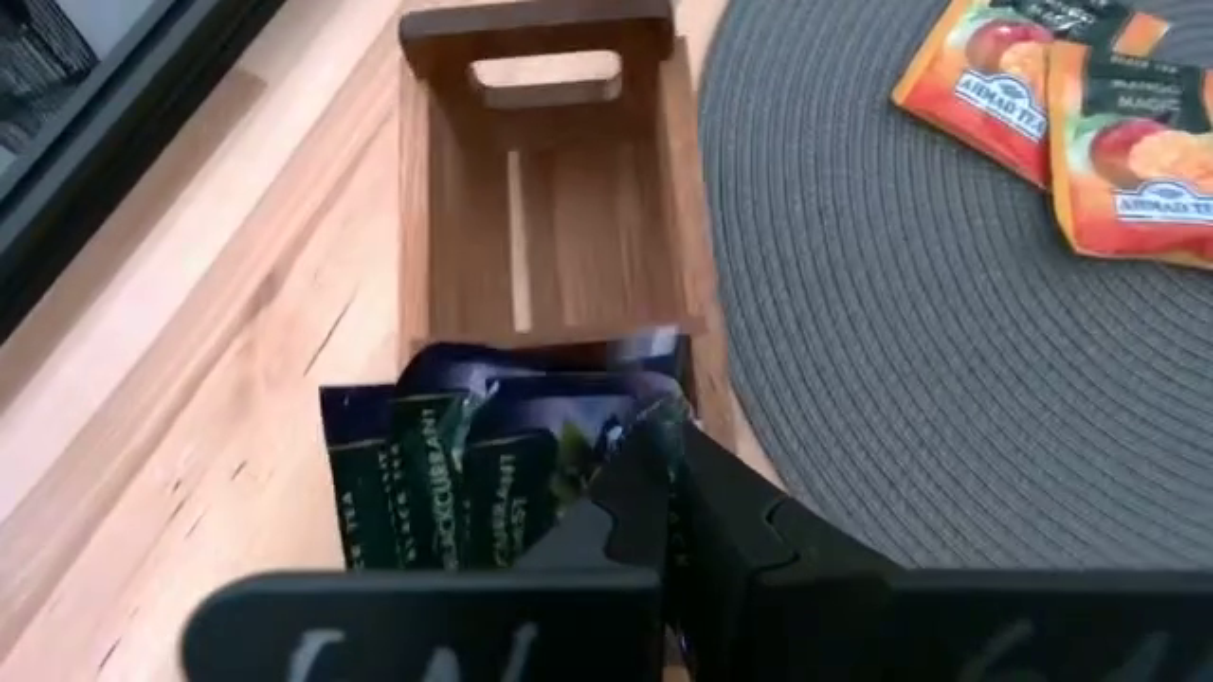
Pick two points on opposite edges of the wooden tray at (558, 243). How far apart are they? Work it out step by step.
Physical size ≈ 7.6 cm
Opposite edges: (402, 223), (706, 223)
Apparent size = 706 − 402 = 304 px
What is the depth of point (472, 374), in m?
0.124
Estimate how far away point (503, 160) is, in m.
0.191
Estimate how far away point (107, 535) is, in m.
0.187
